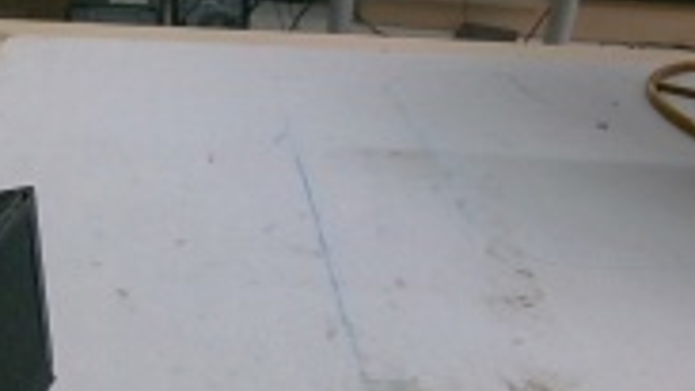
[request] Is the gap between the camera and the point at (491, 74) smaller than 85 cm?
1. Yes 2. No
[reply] 1
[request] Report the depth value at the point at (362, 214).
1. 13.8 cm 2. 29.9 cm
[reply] 2
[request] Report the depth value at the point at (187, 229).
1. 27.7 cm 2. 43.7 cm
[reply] 1
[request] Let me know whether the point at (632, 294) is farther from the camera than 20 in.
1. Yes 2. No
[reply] 2
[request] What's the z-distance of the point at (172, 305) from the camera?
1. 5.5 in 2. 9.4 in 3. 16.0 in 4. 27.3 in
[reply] 2
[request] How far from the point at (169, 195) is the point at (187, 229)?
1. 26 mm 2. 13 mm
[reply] 1
